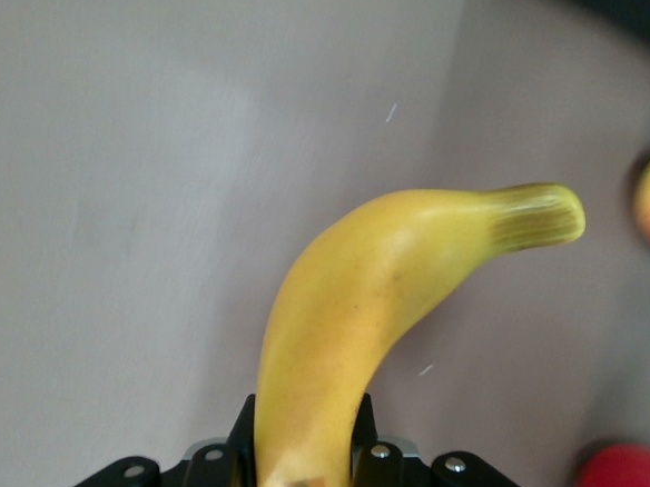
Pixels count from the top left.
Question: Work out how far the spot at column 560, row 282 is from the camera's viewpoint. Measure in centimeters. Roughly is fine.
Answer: 25 centimeters

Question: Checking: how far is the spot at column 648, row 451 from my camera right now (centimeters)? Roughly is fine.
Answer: 24 centimeters

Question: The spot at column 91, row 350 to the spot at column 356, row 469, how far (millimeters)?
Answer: 172 millimeters

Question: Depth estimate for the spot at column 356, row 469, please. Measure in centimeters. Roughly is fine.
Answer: 11 centimeters

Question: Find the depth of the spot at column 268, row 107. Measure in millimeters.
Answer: 223 millimeters

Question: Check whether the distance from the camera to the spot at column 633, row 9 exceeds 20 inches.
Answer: no

